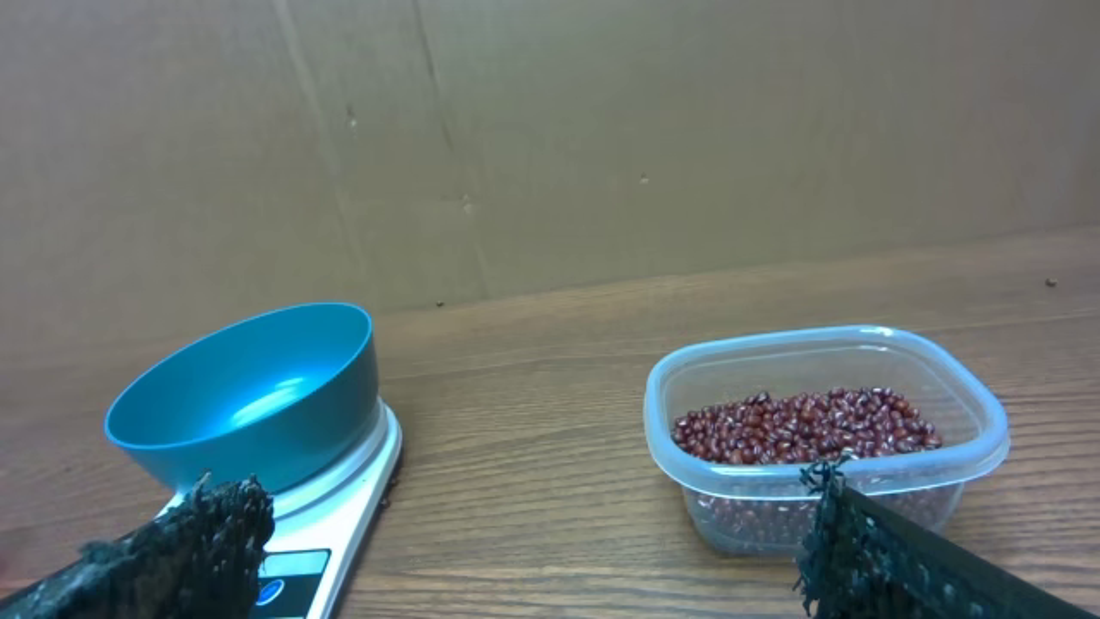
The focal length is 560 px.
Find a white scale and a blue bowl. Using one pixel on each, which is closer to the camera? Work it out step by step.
White scale: pixel (327, 508), depth ≈ 34.4 cm
Blue bowl: pixel (231, 432), depth ≈ 29.6 cm
Compare the depths: 29.6 < 34.4
Answer: blue bowl
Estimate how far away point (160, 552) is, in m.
0.069
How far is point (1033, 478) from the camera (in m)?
0.296
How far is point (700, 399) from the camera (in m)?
0.341
